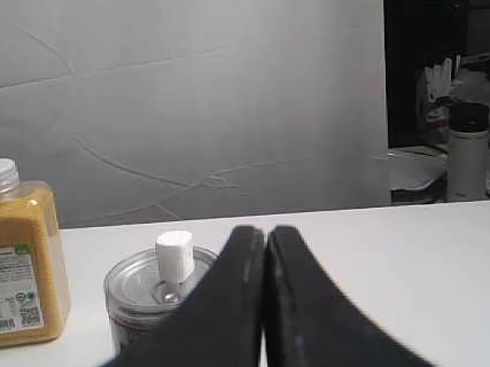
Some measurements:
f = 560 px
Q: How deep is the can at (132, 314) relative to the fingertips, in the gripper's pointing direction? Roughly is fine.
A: Around 17 cm forward.
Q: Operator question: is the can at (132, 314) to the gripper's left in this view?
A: yes
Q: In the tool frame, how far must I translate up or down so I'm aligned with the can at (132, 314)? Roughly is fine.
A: Move 13 cm down.
